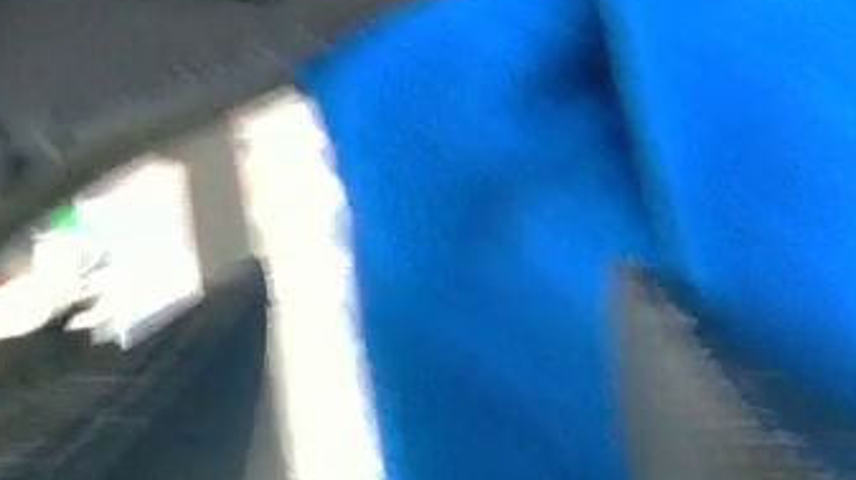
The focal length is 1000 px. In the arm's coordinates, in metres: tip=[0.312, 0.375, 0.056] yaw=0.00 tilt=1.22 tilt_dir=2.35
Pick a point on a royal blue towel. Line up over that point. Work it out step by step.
Royal blue towel: at (854, 19)
Going straight down, the gripper lands at: (568, 267)
Offset right in the picture ≈ 0.041 m
Offset up in the picture ≈ 0.039 m
Picture right, in the arm's axes = (cos(yaw), sin(yaw)) = (cos(0.00), sin(0.00)) = (1.000, 0.000)
Picture up, in the arm's axes = (-sin(yaw), cos(yaw)) = (0.000, 1.000)
Move = offset right · picture right + offset up · picture up = 0.041 · (1.000, 0.000) + 0.039 · (0.000, 1.000) = (0.041, 0.039) m
Goal = tip + move = (0.312, 0.375) + (0.041, 0.039) = (0.353, 0.414) m
Distance to move = √(0.041² + 0.039²) = 0.057 m
Lined up to begin with (within 0.02 m)? 0.057 ≥ 0.02, so no
